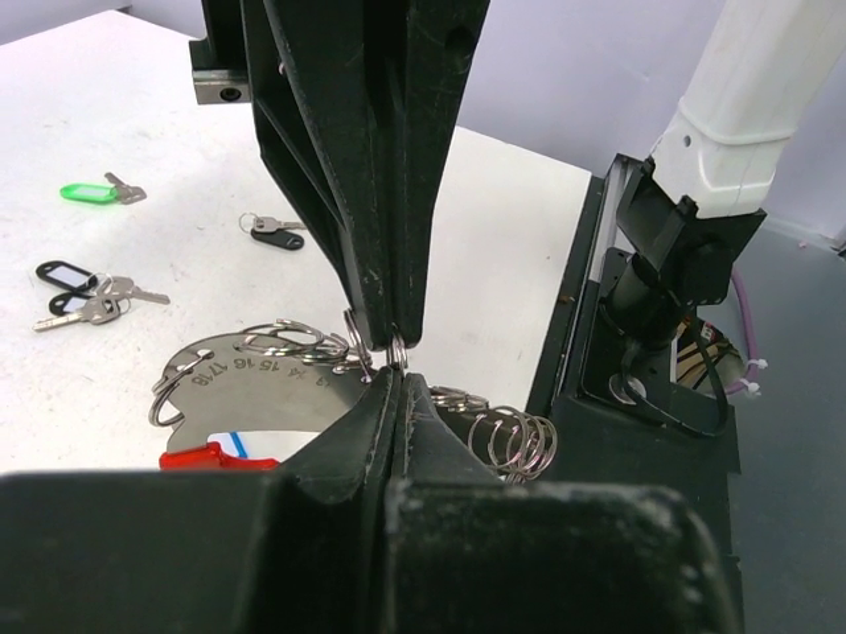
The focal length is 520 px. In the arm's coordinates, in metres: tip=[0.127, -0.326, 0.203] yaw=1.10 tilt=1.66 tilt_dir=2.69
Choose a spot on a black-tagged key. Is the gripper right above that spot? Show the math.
Black-tagged key: at (275, 237)
Spot straight below the gripper: (353, 591)
Error right in the image ≈ -0.099 m
Error up in the image ≈ 0.279 m
Image right, in the arm's axes = (cos(yaw), sin(yaw)) = (cos(1.10), sin(1.10)) = (0.454, 0.891)
Image up, in the arm's axes = (-sin(yaw), cos(yaw)) = (-0.891, 0.454)
Move = error right × image right + error up × image up = -0.099 × (0.454, 0.891) + 0.279 × (-0.891, 0.454) = (-0.294, 0.038) m
Target = tip + move = (0.127, -0.326) + (-0.294, 0.038) = (-0.167, -0.288) m
Distance to move = √((-0.294)² + 0.038²) = 0.296 m
Lined up (within 0.02 m)? 0.296 ≥ 0.02, so no
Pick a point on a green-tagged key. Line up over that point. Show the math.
Green-tagged key: at (87, 192)
Spot straight below the gripper: (353, 591)
Error right in the image ≈ -0.270 m
Error up in the image ≈ 0.305 m
Image right, in the arm's axes = (cos(yaw), sin(yaw)) = (cos(1.10), sin(1.10)) = (0.454, 0.891)
Image up, in the arm's axes = (-sin(yaw), cos(yaw)) = (-0.891, 0.454)
Move = error right × image right + error up × image up = -0.270 × (0.454, 0.891) + 0.305 × (-0.891, 0.454) = (-0.394, -0.102) m
Target = tip + move = (0.127, -0.326) + (-0.394, -0.102) = (-0.267, -0.428) m
Distance to move = √((-0.394)² + (-0.102)²) = 0.407 m
Lined up already (within 0.02 m)? 0.407 ≥ 0.02, so no
